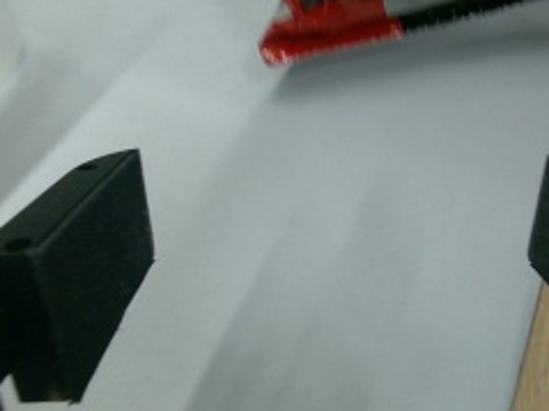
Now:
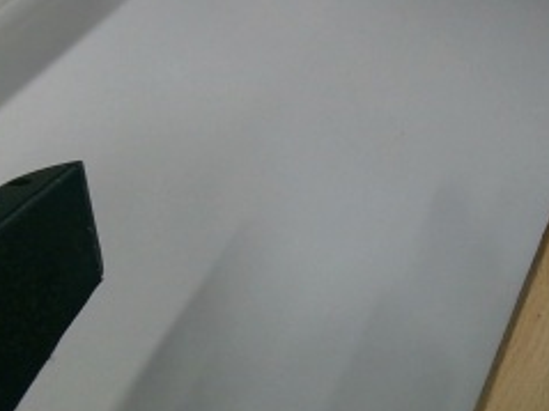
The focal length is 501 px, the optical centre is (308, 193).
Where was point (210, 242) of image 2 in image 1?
[180, 405]
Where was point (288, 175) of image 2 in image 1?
[257, 317]
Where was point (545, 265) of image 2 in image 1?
[523, 396]
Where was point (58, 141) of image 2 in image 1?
hidden
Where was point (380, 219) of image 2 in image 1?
[354, 360]
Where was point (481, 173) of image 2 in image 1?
[451, 296]
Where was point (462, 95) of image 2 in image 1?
[427, 207]
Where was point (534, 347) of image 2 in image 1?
out of view
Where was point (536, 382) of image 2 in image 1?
out of view
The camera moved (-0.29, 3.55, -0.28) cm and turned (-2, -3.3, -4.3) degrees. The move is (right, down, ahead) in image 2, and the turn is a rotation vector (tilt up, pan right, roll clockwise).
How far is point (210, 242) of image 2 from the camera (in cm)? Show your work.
Same point in image 1: (180, 405)
Lens distortion: small
Corrected for the turn = (180, 405) rotated by (2, 3.3, 4.3) degrees = (197, 373)
Disparity in y = 373 − 242 = 131 px
Pixels from centre = 373 − 193 = 180 px
Depth = (focal length × move down − pixels from centre × move ahead) / disparity = (501 × 3.55 − 180 × (-0.28)) / 131 = (1778.55 − (-50.4)) / 131 = 1828.95 / 131 = 14.0 cm
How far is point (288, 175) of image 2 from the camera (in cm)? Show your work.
Same point in image 1: (257, 317)
Lens distortion: small
Corrected for the turn = (257, 317) rotated by (2, 3.3, 4.3) degrees = (278, 295)
Disparity in y = 295 − 175 = 120 px
Pixels from centre = 295 − 193 = 102 px
Depth = (focal length × move down − pixels from centre × move ahead) / disparity = (501 × 3.55 − 102 × (-0.28)) / 120 = (1778.55 − (-28.56)) / 120 = 1807.11 / 120 = 15.1 cm
